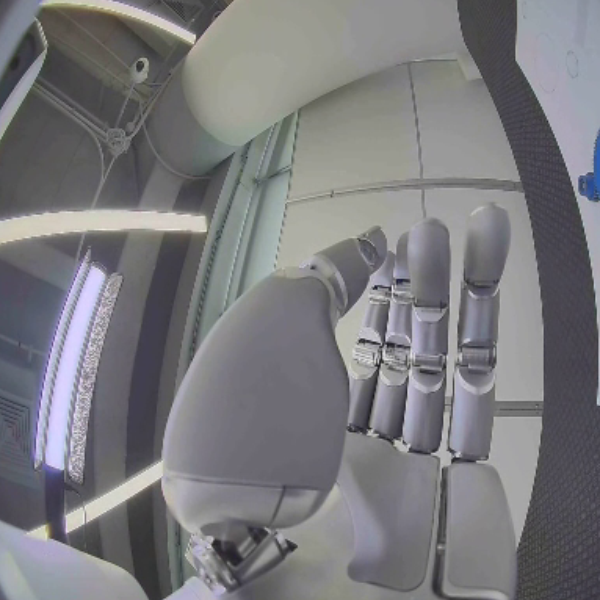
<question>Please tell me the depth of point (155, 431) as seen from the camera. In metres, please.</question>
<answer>Around 1.626 metres.</answer>
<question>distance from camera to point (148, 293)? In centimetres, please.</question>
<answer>I'd say 164.8 centimetres.</answer>
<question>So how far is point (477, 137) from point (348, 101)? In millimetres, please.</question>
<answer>896 millimetres</answer>
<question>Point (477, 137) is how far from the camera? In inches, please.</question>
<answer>Somewhere near 30.6 inches.</answer>
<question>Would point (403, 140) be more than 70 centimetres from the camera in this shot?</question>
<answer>yep</answer>
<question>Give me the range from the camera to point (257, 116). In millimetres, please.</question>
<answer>Its depth is about 1271 millimetres.</answer>
